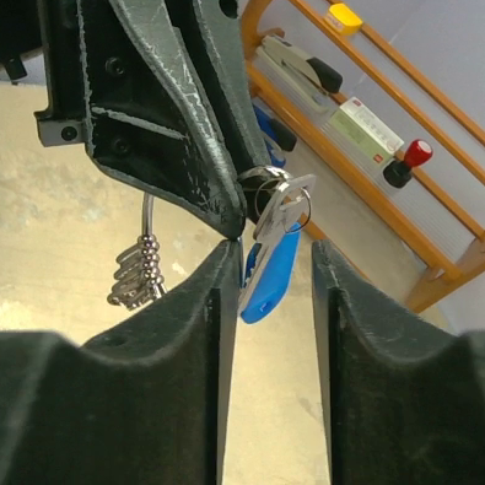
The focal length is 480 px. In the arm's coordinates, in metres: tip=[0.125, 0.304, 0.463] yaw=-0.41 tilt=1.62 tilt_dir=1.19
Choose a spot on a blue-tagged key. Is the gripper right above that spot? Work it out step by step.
Blue-tagged key: pixel (271, 264)
Spot straight below the gripper: (275, 247)
Offset right in the picture: about 0.000 m
Offset up in the picture: about -0.003 m
Picture right, in the arm's axes = (cos(yaw), sin(yaw)) = (cos(-0.41), sin(-0.41)) = (0.917, -0.399)
Picture up, in the arm's axes = (-sin(yaw), cos(yaw)) = (0.399, 0.917)
Move = offset right * picture right + offset up * picture up = 0.000 * (0.917, -0.399) + (-0.003) * (0.399, 0.917) = (-0.001, -0.003) m
New position = tip + move = (0.125, 0.304) + (-0.001, -0.003) = (0.124, 0.301) m
Distance to move = sqrt((-0.001)^2 + (-0.003)^2) = 0.003 m
Lined up (within 0.02 m)? 0.003 < 0.02, so yes
